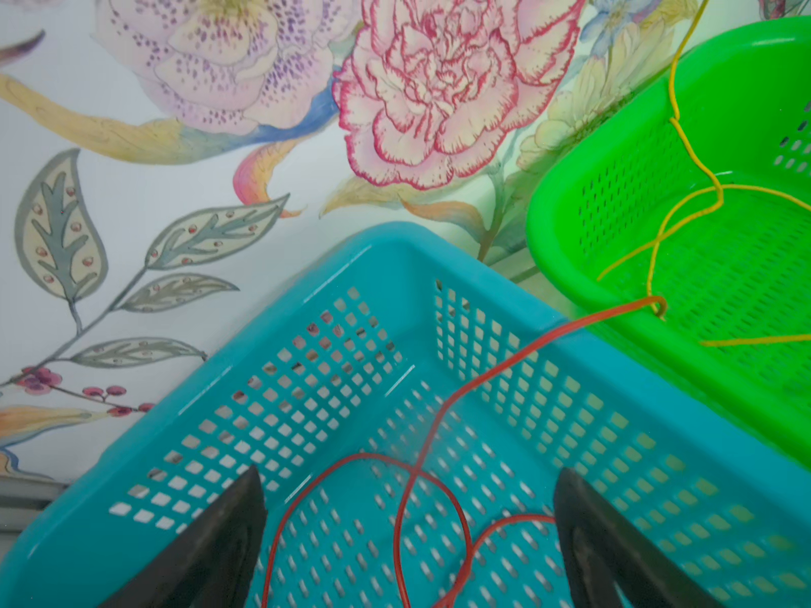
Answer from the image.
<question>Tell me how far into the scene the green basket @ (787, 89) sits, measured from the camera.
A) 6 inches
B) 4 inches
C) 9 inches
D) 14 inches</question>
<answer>C</answer>
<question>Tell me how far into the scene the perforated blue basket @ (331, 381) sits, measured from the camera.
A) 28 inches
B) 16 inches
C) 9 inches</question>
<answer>C</answer>
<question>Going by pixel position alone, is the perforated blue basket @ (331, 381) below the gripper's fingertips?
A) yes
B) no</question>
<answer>B</answer>
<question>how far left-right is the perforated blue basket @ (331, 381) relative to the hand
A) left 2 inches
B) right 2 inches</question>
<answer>A</answer>
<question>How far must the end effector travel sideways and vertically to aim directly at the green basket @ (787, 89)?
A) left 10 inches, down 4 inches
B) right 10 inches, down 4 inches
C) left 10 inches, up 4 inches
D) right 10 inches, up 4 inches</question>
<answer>D</answer>
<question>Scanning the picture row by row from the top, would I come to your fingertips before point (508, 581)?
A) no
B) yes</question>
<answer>B</answer>
